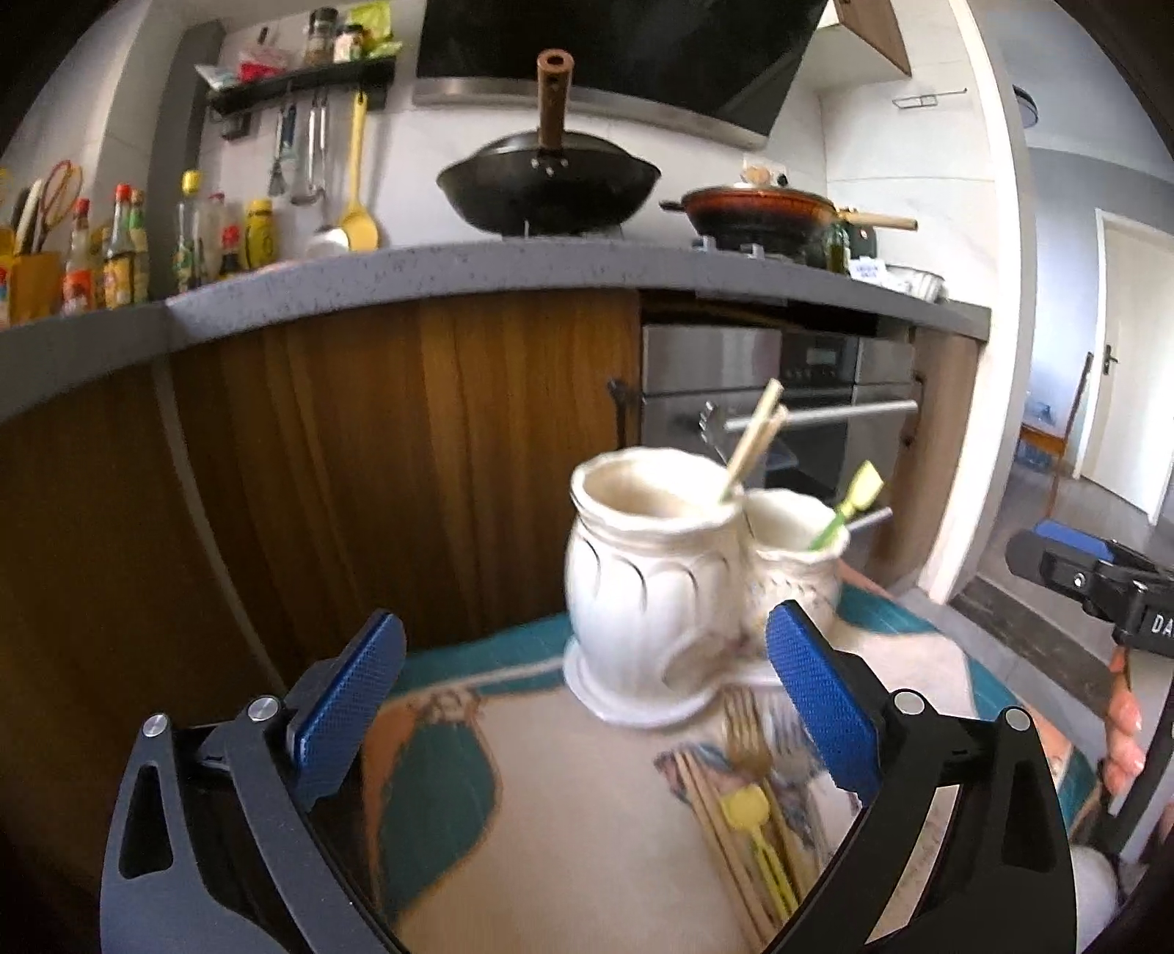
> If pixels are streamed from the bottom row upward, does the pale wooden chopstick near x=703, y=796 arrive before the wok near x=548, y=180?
yes
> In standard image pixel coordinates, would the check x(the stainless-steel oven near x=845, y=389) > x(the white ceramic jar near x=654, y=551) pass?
yes
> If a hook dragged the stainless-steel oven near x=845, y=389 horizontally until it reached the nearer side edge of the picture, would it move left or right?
right
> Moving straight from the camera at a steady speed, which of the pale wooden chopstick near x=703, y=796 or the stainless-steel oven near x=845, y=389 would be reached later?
the stainless-steel oven
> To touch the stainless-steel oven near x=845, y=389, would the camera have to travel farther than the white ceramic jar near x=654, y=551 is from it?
yes
